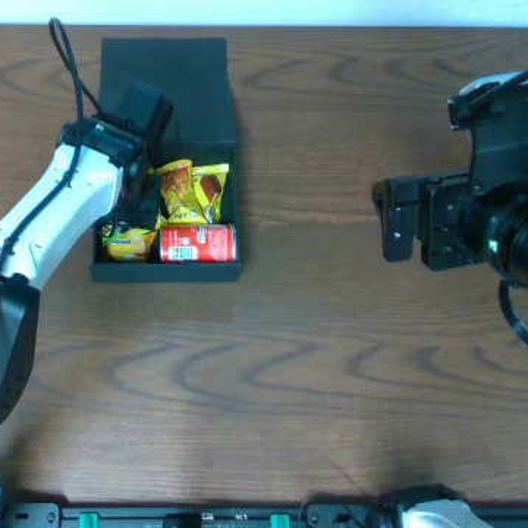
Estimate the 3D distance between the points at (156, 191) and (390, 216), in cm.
37.5
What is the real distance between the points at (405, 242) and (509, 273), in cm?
8.8
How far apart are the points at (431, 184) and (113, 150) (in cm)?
28.7
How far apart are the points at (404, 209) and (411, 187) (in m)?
0.02
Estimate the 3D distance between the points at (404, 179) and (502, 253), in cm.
8.7
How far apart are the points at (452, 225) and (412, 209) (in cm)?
3.0
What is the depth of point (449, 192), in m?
0.47
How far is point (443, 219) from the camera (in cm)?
47.4
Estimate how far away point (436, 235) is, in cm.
47.8
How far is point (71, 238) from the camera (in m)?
0.58
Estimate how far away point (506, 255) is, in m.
0.43
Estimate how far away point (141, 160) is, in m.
0.64
